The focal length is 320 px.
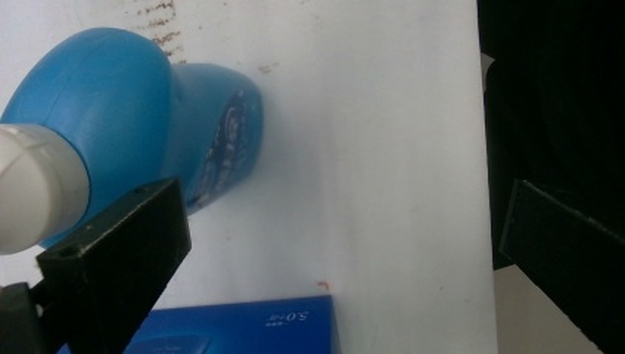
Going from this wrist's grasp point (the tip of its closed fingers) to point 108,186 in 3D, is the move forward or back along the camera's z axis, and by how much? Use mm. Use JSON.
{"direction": "back", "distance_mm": 18}

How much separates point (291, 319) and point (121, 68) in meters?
0.22

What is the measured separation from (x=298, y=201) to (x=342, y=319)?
11.6cm

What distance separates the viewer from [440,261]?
271 mm

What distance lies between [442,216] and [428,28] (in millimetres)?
146

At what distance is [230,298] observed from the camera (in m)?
0.29

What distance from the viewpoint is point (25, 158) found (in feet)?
0.25

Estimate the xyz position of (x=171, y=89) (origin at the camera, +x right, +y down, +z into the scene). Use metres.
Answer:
(-0.050, -0.031, 0.113)

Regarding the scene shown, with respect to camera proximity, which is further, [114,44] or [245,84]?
[245,84]

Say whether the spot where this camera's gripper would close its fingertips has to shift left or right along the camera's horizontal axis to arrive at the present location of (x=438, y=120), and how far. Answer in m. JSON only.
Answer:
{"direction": "right", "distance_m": 0.088}

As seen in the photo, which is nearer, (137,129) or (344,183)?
(137,129)

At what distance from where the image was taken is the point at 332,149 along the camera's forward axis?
259 mm

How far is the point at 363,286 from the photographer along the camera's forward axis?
0.28 meters

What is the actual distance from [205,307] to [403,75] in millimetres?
261

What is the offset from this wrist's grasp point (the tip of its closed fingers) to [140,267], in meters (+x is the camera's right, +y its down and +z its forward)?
(-0.048, 0.013, -0.043)

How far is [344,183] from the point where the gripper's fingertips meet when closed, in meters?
0.15

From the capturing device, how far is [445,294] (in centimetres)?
27.6

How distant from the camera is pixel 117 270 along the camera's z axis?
2.51 inches

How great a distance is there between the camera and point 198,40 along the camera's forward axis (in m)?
0.25

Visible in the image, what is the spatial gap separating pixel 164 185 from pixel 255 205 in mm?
190

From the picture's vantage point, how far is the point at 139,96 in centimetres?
10.3

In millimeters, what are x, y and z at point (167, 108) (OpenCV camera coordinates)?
(-50, -24, 110)

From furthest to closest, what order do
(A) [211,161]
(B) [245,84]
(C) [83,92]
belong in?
(B) [245,84] → (A) [211,161] → (C) [83,92]

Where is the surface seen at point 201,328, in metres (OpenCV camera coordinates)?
(-0.091, 0.123, 0.260)

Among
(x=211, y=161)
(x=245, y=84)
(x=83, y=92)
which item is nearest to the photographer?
(x=83, y=92)

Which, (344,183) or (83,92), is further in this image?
(344,183)

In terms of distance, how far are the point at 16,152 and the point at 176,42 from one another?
0.671ft
